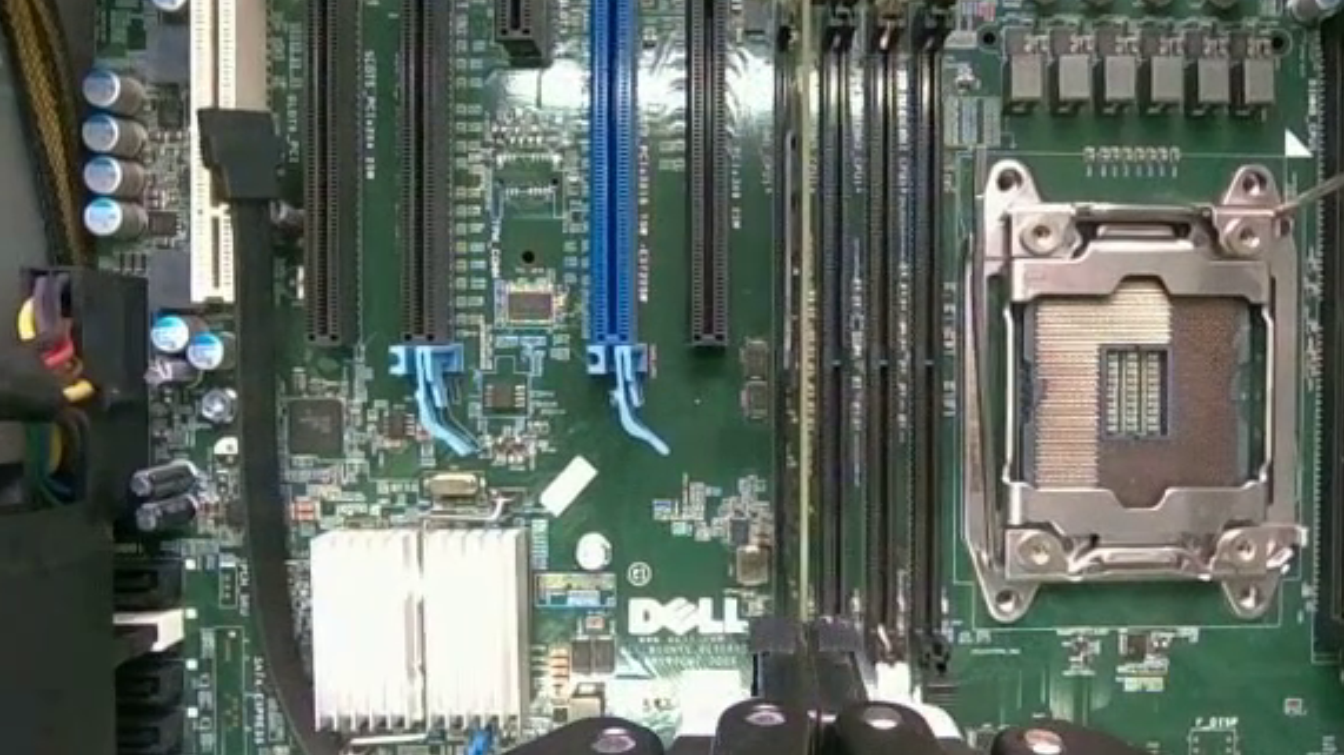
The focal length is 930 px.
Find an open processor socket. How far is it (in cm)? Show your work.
Pixel: (1138, 393)
Opposite edges: (1130, 206), (1134, 580)
Size in pixels = √((1134 − 1130)² + (580 − 206)²) = 374 px
Physical size ≈ 8.3 cm
Distance from the camera = focal length × physical size / size in pixels = 930 × 8.3 / 374 = 20.6 cm
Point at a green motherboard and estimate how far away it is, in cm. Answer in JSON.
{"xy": [561, 257], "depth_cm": 20.5}
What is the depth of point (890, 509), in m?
0.205
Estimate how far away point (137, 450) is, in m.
0.199
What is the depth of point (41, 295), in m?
0.174
